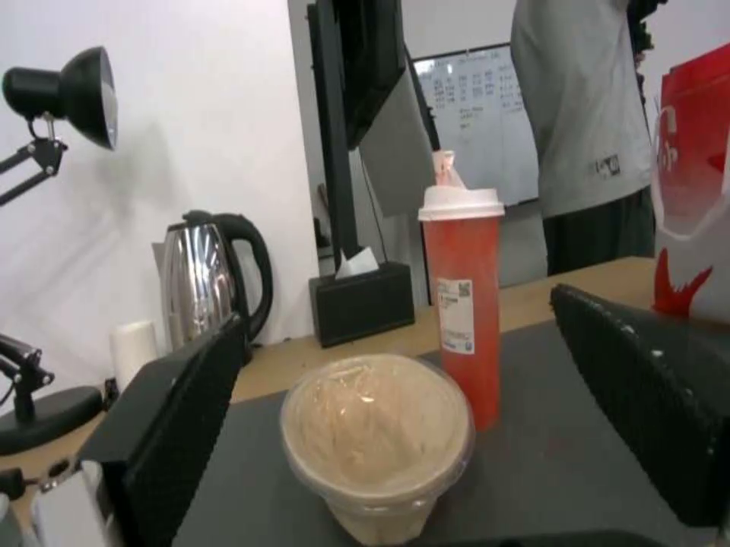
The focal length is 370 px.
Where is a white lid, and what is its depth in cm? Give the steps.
Location: (445, 202)
Edge pixels: (423, 203), (498, 200)
Span in pixels = sqrt((498 - 423)^2 + (203 - 200)^2) = 75 px
True span: about 7.2 cm
Distance = focal length * true span / span in pixels = 370 * 7.2 / 75 = 35.5 cm
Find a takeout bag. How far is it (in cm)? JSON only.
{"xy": [690, 177], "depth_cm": 48.9}
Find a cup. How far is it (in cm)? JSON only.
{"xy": [133, 343], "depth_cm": 61.7}
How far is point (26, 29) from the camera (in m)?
0.708
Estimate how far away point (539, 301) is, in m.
0.782
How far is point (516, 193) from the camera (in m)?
2.860
